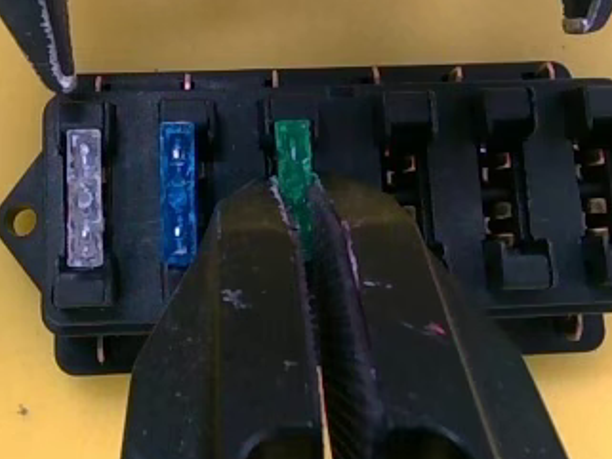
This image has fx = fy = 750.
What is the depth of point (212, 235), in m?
0.08
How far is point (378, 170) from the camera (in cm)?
11.0
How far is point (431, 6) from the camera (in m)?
0.14
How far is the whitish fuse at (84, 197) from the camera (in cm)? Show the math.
Physical size ≈ 1.9 cm
Endpoints: (84, 130), (84, 267)
Size in pixels = 267 - 130 = 137 px
Depth = focal length × physical size / size in pixels = 750 × 1.9 / 137 = 10.4 cm
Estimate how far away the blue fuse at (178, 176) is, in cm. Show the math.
Physical size ≈ 2.0 cm
Endpoints: (178, 122), (178, 269)
Size in pixels = 269 - 122 = 147 px
Depth = focal length × physical size / size in pixels = 750 × 2.0 / 147 = 10.2 cm
